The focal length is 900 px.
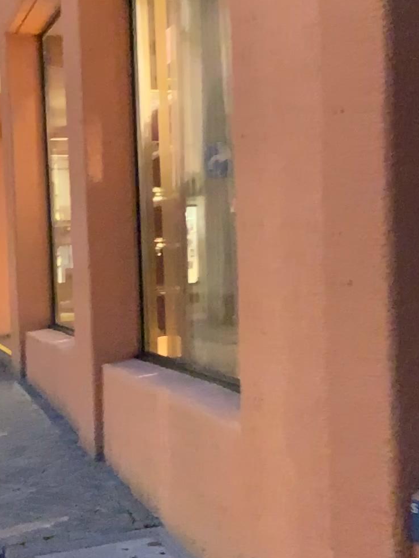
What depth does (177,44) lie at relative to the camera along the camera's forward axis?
16.3 ft

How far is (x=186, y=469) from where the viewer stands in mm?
3818

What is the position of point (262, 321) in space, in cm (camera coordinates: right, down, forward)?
(17, 13, 285)

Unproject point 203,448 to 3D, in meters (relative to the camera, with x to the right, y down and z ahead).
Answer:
(-0.02, 0.68, 3.59)

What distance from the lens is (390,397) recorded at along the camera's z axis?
229 cm

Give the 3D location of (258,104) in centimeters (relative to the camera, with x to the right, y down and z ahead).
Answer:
(15, -55, 282)

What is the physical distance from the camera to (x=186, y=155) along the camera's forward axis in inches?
192

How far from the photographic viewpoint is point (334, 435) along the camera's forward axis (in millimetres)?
2423

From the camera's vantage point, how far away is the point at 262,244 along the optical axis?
9.34 feet

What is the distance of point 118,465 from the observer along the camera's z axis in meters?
4.89

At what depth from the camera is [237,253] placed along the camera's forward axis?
2.99 metres

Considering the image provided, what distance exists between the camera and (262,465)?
291 centimetres
